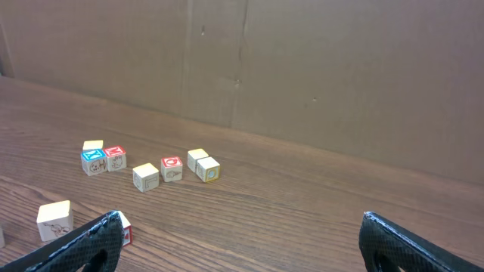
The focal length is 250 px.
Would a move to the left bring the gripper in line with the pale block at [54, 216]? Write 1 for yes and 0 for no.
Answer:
1
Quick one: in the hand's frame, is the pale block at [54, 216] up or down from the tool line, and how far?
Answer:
down: 132 mm
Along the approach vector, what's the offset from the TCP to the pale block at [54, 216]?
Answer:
144 mm
